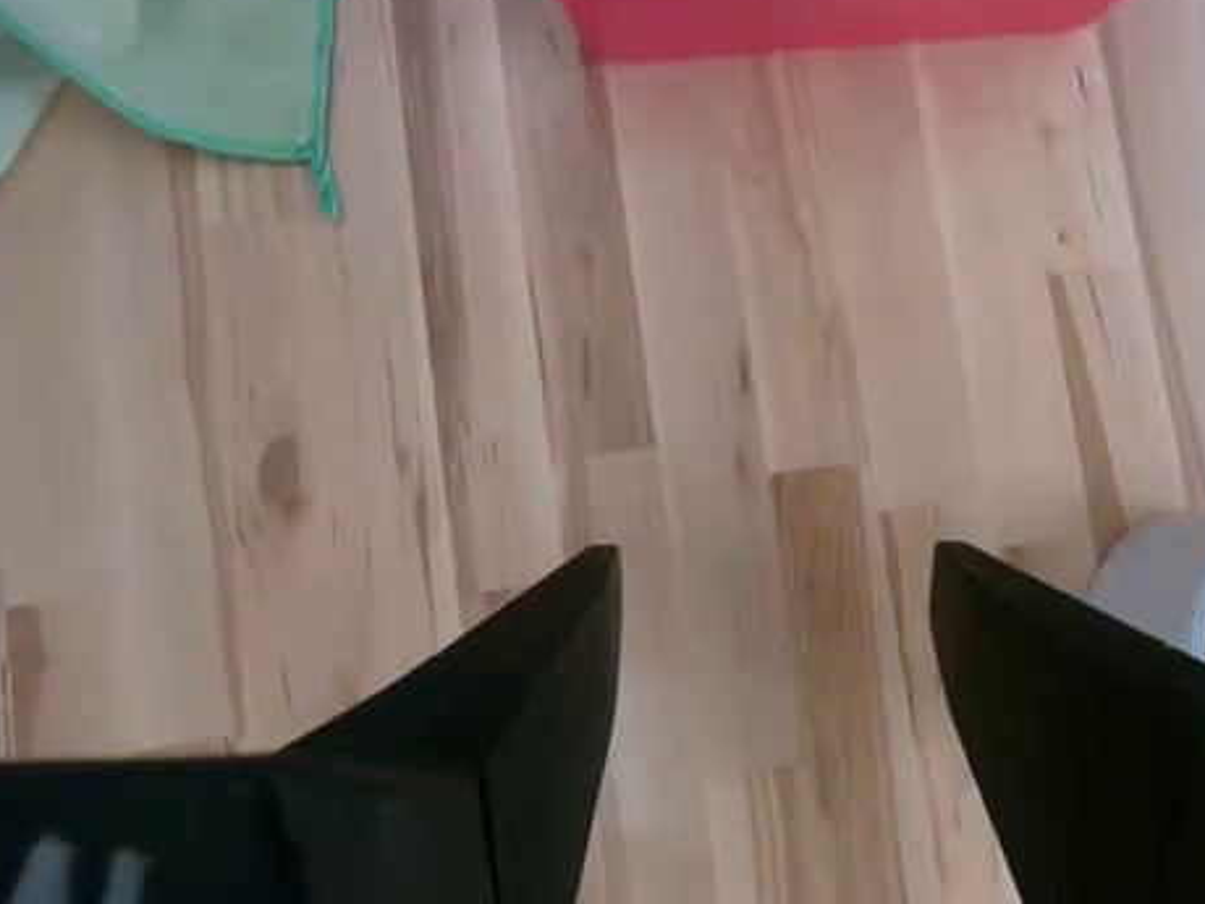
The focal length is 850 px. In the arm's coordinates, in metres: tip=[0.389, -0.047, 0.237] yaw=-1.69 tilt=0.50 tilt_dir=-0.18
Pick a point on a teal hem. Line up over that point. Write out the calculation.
Teal hem: pixel (307, 153)
Where the gripper would land: (712, 562)
Offset right in the picture ≈ -0.169 m
Offset up in the picture ≈ 0.169 m
Picture right, in the arm's axes = (cos(yaw), sin(yaw)) = (cos(-1.69), sin(-1.69)) = (-0.119, -0.993)
Picture up, in the arm's axes = (-sin(yaw), cos(yaw)) = (0.993, -0.119)
Move = offset right × picture right + offset up × picture up = -0.169 × (-0.119, -0.993) + 0.169 × (0.993, -0.119) = (0.188, 0.148) m
Target = tip + move = (0.389, -0.047) + (0.188, 0.148) = (0.577, 0.101) m
Distance to move = √(0.188² + 0.148²) = 0.239 m
Lined up before moving (within 0.02 m)? 0.239 ≥ 0.02, so no
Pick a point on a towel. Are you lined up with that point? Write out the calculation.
Towel: pixel (192, 40)
Where the gripper would land: (712, 562)
Offset right in the picture ≈ -0.218 m
Offset up in the picture ≈ 0.216 m
Picture right, in the arm's axes = (cos(yaw), sin(yaw)) = (cos(-1.69), sin(-1.69)) = (-0.119, -0.993)
Picture up, in the arm's axes = (-sin(yaw), cos(yaw)) = (0.993, -0.119)
Move = offset right × picture right + offset up × picture up = -0.218 × (-0.119, -0.993) + 0.216 × (0.993, -0.119) = (0.240, 0.191) m
Target = tip + move = (0.389, -0.047) + (0.240, 0.191) = (0.629, 0.144) m
Distance to move = √(0.240² + 0.191²) = 0.307 m
Lined up (within 0.02 m)? 0.307 ≥ 0.02, so no
